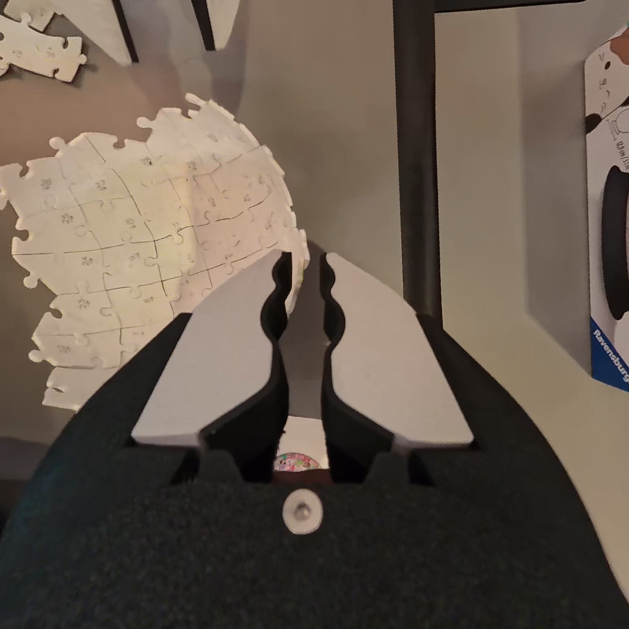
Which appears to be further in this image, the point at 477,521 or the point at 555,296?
the point at 555,296

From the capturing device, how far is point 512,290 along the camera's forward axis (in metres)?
0.204

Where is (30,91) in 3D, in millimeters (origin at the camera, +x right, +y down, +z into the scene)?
(-184, -145, 196)

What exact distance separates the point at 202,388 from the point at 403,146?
18.9 centimetres

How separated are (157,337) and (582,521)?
0.300 ft

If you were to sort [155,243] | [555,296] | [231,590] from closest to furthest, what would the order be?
[231,590] < [155,243] < [555,296]

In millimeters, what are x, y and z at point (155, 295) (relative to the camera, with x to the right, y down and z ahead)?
(-92, -12, 188)

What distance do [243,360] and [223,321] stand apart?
0.62 inches

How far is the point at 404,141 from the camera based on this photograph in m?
0.195

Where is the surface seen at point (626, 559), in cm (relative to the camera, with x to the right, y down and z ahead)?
(19.0, 14.7, 22.1)

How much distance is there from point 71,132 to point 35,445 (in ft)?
0.677

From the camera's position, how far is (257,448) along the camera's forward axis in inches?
3.07

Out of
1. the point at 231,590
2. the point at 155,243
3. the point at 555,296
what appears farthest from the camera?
the point at 555,296

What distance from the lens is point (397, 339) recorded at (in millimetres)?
88

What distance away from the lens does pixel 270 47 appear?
18.9 cm

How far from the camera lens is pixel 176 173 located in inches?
6.38

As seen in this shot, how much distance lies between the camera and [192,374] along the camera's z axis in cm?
7.6

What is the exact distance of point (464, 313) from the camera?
8.14 inches

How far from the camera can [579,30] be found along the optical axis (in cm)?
18.4

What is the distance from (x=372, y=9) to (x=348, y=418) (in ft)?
0.787

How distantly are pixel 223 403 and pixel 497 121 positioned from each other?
0.736 ft

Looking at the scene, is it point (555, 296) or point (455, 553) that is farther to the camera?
point (555, 296)
